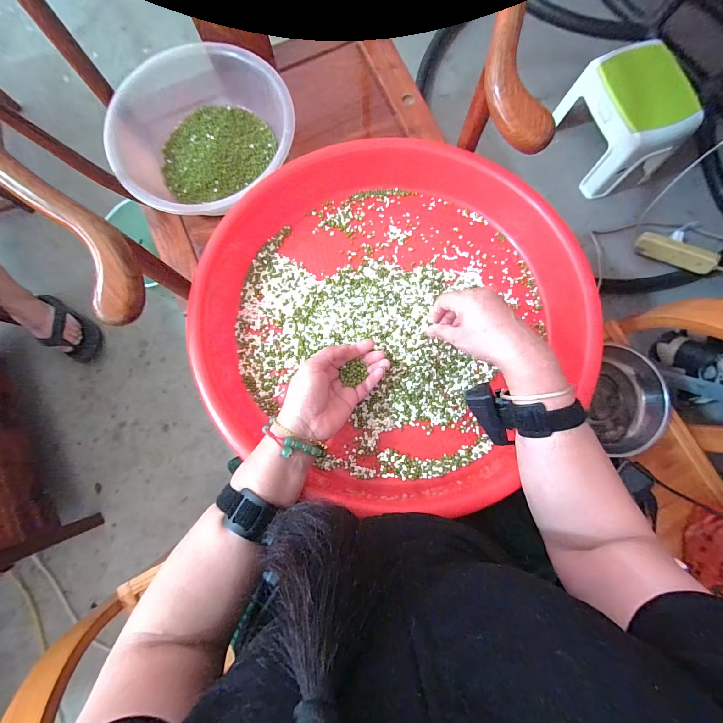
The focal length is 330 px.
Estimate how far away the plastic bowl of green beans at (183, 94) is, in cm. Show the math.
Endpoints: (102, 128), (295, 128)
Physical span ≈ 33.4 cm
Span in pixels = 295 − 102 = 193 px
Depth = focal length × physical span / span in pixels = 330 × 33.4 / 193 = 57.1 cm
